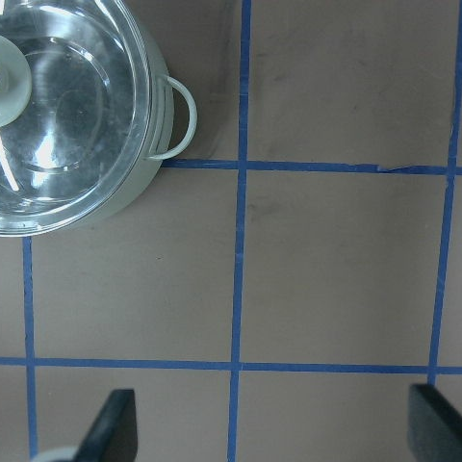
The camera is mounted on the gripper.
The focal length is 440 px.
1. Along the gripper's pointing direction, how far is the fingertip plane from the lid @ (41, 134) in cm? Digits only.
25.2
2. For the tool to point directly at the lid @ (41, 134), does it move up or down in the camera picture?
up
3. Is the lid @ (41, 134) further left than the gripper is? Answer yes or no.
Yes
